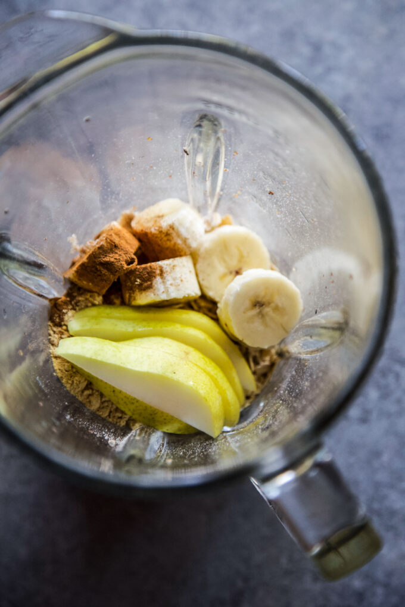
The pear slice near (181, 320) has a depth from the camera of 25.7 cm.
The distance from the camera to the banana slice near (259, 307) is 25.8 cm.
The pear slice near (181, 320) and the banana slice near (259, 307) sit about 3.1 cm from each other.
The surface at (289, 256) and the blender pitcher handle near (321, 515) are 10.3 cm apart.
